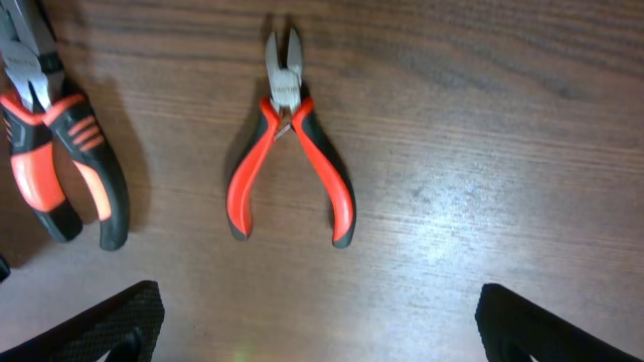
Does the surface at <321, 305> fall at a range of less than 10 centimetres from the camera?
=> No.
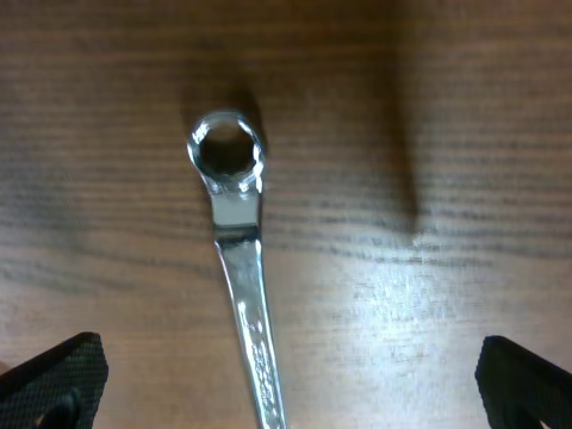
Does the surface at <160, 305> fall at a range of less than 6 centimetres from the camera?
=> No.
